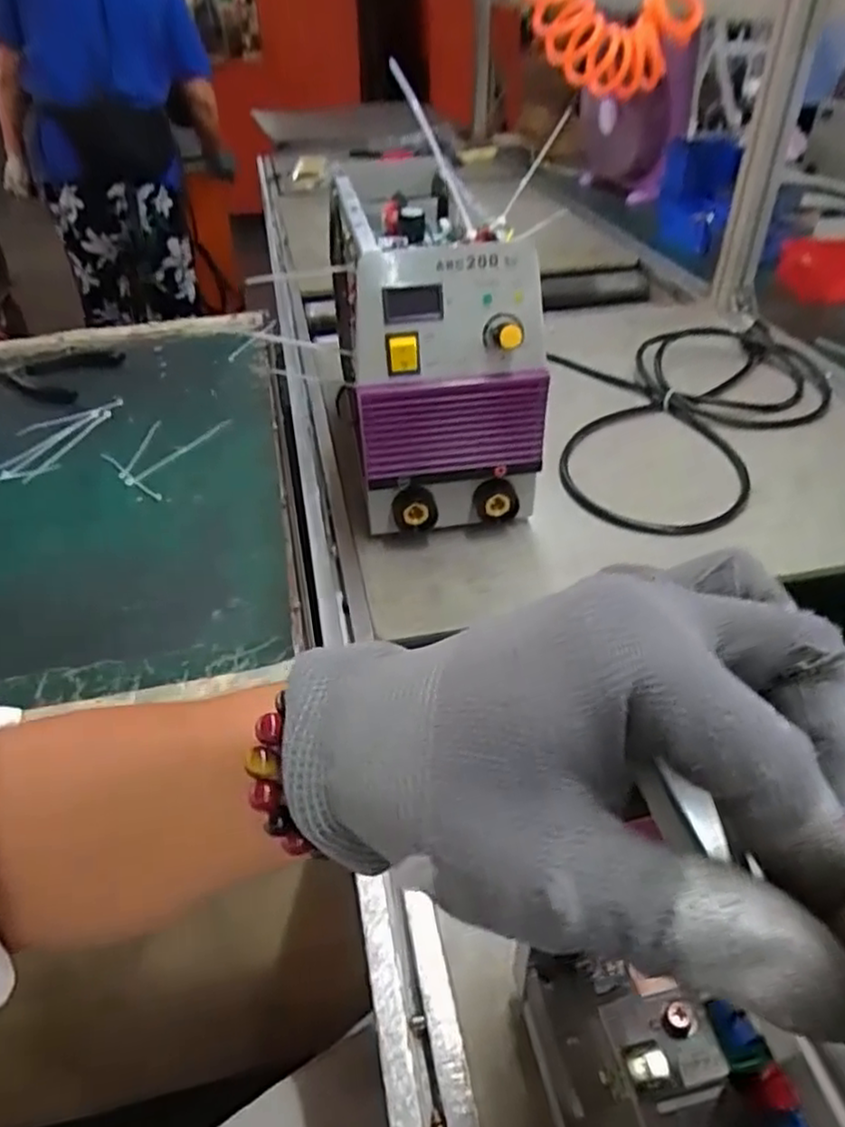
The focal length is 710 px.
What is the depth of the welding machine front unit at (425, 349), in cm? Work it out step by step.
Edge pixels: (425, 159), (462, 528)
Real span ~ 31.1 cm
Span in the image = sqrt((462 - 425)**2 + (528 - 159)**2) = 371 px
Distance from the camera = focal length * real span / span in the image = 710 * 31.1 / 371 = 59.5 cm
